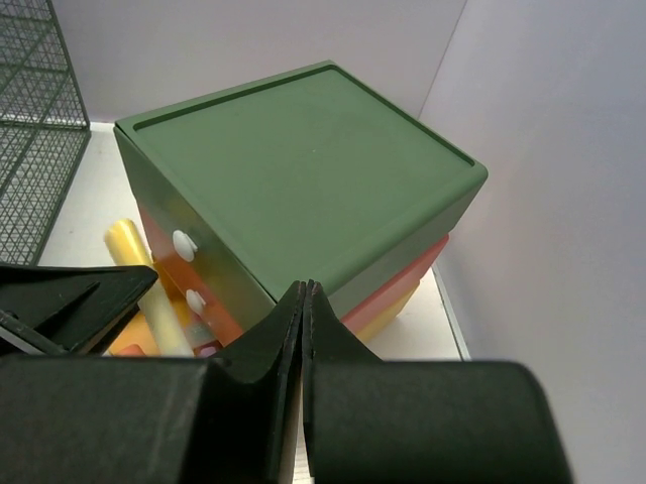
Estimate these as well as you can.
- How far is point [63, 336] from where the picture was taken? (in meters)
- Depth: 0.208 m.
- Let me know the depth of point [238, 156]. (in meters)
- Depth: 0.259 m.
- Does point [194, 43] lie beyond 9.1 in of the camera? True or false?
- true
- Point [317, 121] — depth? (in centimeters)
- I'd estimate 29.9 cm.
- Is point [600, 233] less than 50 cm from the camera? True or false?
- true
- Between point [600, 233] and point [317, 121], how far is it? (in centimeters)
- That's roughly 25.4 cm.
